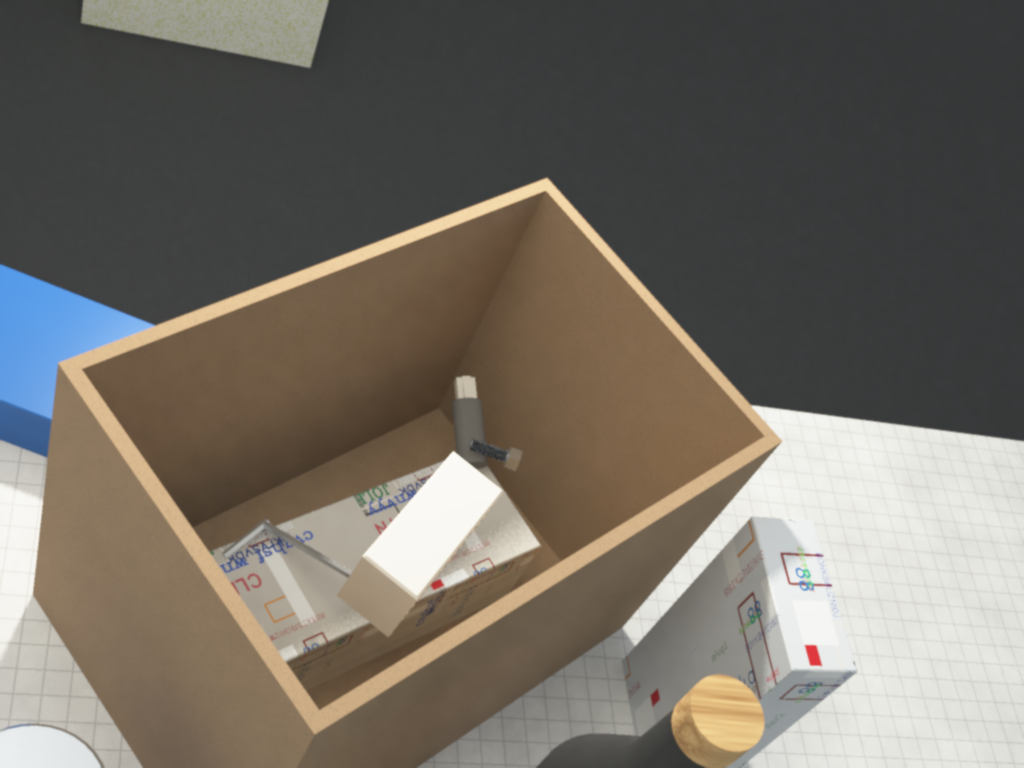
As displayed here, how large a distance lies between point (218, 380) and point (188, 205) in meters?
1.21

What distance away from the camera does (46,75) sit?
189.3cm

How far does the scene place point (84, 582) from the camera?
0.68 meters

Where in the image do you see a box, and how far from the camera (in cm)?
(749,631), 70.8 cm

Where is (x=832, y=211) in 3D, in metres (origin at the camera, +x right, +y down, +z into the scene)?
(0.545, -0.293, 2.292)

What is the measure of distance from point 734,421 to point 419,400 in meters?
0.25

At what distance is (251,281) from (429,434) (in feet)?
3.12

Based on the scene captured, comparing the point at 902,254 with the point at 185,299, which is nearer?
the point at 185,299

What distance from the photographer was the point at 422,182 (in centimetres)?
201.1

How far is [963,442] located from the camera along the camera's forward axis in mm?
1076

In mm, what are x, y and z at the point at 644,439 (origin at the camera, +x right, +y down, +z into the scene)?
(76, 32, 774)

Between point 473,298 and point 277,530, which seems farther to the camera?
point 473,298

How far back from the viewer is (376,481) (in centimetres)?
87.0

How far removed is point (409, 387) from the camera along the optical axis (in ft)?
2.81

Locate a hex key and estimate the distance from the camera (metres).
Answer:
[287, 539], 0.726 metres

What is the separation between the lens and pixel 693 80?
2.38 meters

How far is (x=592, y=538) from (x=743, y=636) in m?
0.15

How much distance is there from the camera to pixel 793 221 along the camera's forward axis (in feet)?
7.36

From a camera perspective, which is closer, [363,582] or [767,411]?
[363,582]
